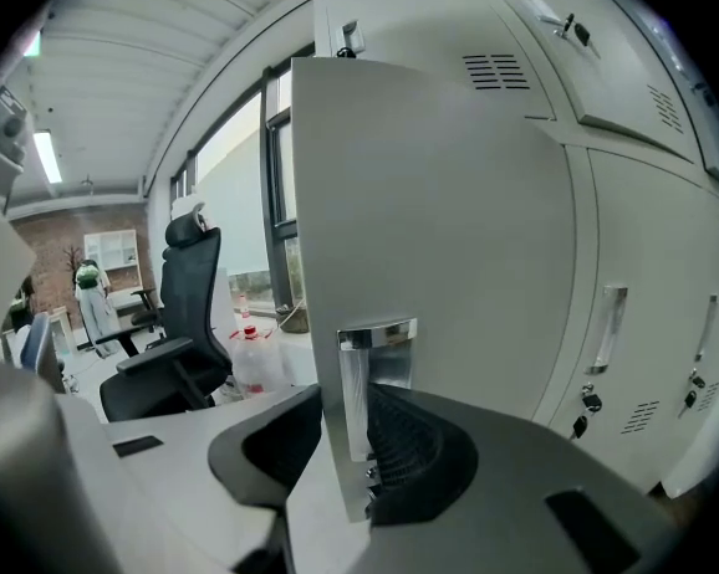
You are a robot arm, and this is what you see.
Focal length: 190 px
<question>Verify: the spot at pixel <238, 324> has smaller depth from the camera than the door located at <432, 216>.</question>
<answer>nope</answer>
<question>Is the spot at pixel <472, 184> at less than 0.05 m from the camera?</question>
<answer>nope</answer>
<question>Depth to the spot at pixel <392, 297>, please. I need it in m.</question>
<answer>Approximately 0.099 m.</answer>
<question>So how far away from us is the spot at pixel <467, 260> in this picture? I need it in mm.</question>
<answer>It's roughly 102 mm from the lens.</answer>
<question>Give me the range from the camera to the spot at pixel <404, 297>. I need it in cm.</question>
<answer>9.9 cm or so.</answer>
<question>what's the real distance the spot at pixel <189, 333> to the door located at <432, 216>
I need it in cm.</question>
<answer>Just about 95.8 cm.</answer>
